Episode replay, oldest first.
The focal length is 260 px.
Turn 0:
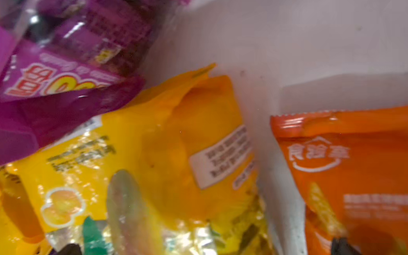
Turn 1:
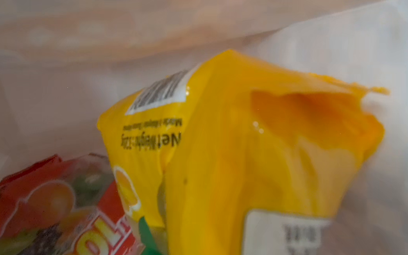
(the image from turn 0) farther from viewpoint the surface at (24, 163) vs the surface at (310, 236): the surface at (24, 163)
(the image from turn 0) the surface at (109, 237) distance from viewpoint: 0.15 metres
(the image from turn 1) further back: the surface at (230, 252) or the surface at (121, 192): the surface at (121, 192)
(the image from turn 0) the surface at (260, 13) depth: 0.14 metres
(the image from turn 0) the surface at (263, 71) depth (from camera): 0.14 metres
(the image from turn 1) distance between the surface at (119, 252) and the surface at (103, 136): 0.11 metres
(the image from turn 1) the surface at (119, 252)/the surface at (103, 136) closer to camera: the surface at (103, 136)
